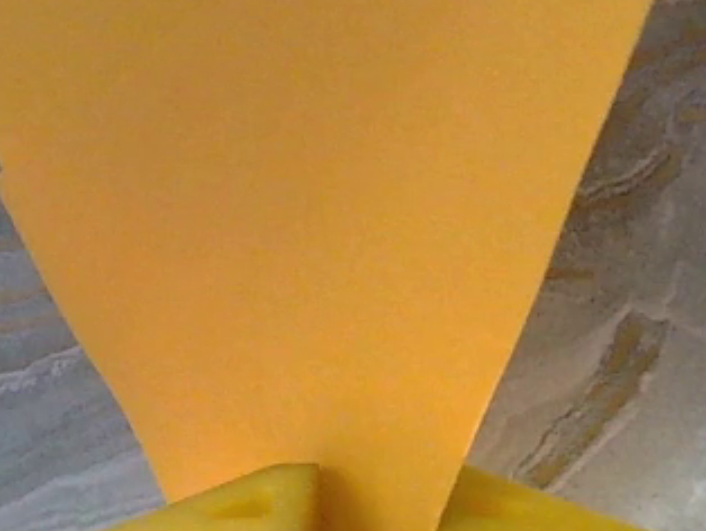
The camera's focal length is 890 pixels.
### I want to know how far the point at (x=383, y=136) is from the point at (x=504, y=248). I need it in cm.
approx. 2.0 centimeters

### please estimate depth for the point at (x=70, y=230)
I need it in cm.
approx. 11.9 centimeters

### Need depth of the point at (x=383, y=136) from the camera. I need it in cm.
approx. 10.6 centimeters

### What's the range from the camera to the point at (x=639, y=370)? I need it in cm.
approx. 10.5 centimeters

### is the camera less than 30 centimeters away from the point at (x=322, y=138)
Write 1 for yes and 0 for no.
1

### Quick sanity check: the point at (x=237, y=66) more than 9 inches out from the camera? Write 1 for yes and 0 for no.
0

